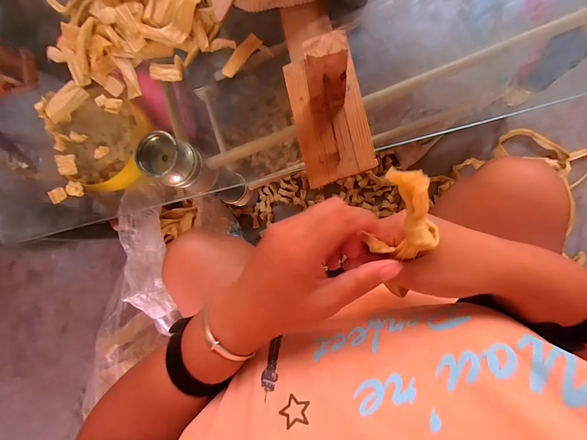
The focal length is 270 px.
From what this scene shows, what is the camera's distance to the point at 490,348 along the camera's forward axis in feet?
0.644

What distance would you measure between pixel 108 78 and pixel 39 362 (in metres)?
1.033

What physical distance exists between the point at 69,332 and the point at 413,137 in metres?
1.243

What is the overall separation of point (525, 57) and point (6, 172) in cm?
100.7

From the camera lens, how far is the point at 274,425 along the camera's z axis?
186 millimetres

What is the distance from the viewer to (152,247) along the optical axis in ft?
2.357

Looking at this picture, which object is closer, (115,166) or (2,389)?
(115,166)

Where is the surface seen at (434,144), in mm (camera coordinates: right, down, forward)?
(392, -211, 745)

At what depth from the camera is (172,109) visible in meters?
0.521

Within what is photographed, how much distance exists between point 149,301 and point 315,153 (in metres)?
0.460

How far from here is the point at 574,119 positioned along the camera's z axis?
71.4cm

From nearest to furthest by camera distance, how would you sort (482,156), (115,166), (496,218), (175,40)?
(496,218), (175,40), (115,166), (482,156)

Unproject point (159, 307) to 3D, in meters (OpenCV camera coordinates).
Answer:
(-0.295, 0.193, 0.588)

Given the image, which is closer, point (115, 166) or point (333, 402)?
point (333, 402)

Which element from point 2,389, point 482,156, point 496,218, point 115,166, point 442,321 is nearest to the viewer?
point 442,321

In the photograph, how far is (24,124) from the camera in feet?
2.811

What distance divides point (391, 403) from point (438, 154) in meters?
0.754

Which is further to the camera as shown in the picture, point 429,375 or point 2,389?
point 2,389

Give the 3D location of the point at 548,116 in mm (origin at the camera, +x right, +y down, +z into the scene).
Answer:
(688, -280, 722)

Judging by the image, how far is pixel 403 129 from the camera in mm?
714

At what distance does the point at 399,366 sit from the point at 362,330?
0.141ft

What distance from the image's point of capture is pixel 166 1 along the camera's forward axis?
383mm

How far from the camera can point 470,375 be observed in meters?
0.188
